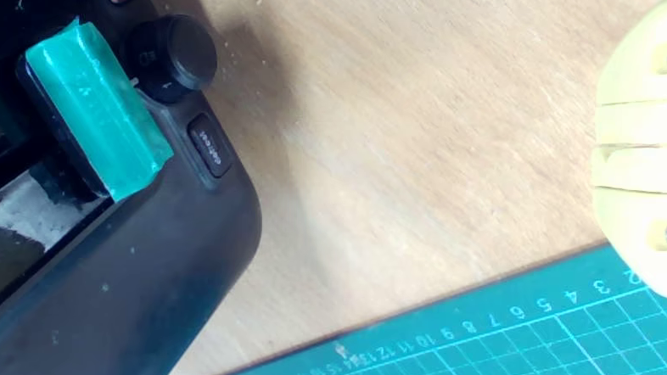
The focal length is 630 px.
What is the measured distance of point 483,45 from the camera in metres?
0.28

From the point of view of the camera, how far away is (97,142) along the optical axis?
21.6 cm

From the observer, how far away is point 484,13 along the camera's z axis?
0.882ft

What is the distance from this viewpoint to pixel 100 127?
0.21m
